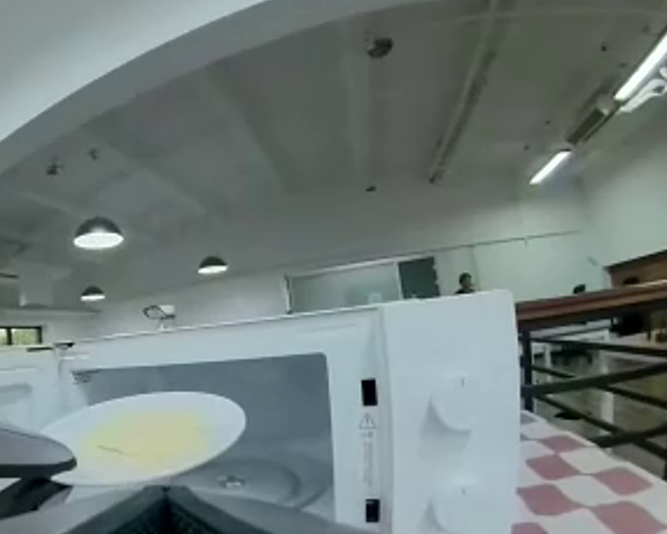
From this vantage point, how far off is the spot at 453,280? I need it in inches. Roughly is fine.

232 inches

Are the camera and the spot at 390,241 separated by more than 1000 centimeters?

no

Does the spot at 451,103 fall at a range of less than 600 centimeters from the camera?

yes

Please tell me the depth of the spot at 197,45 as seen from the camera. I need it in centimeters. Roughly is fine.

126 centimeters

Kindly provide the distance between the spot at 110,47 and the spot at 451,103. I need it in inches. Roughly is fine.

151 inches

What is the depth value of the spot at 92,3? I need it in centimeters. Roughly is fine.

129 centimeters

